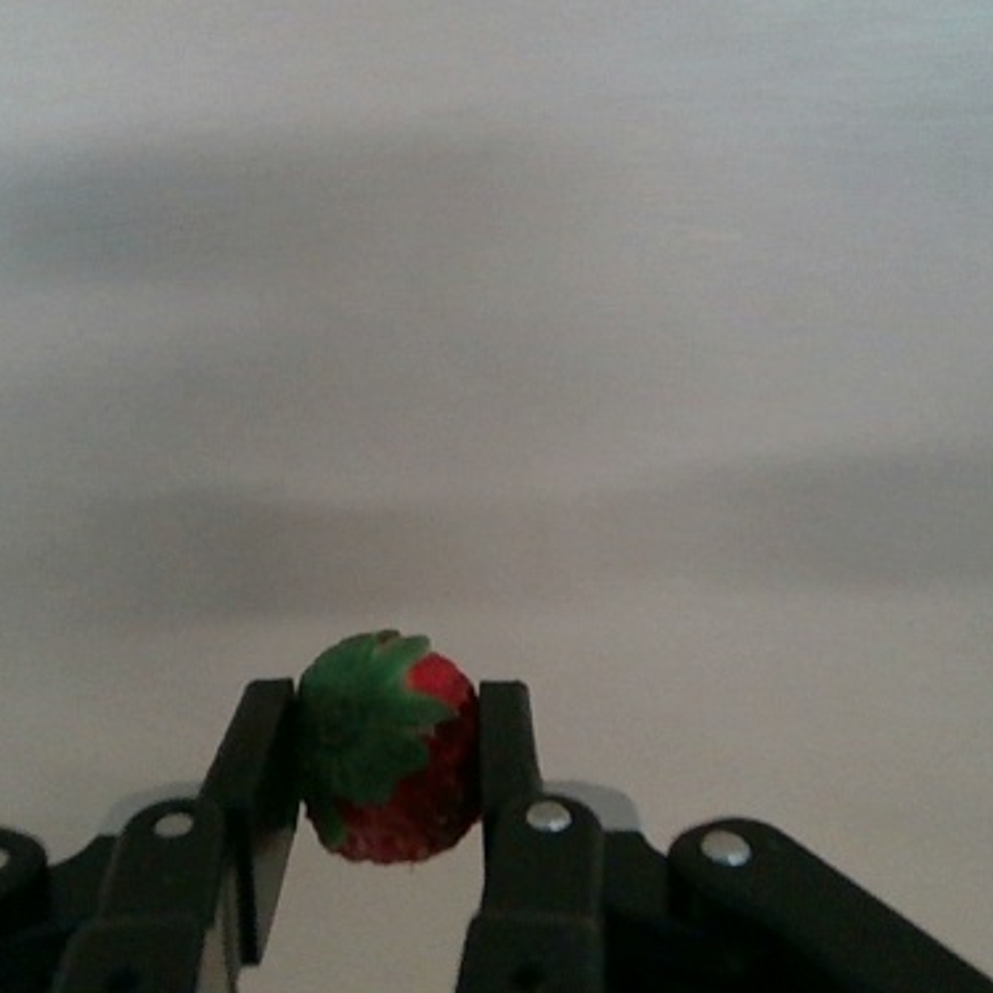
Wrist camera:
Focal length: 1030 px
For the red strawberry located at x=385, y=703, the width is 2.5 cm.
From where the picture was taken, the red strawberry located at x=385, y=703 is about 14.3 cm away.
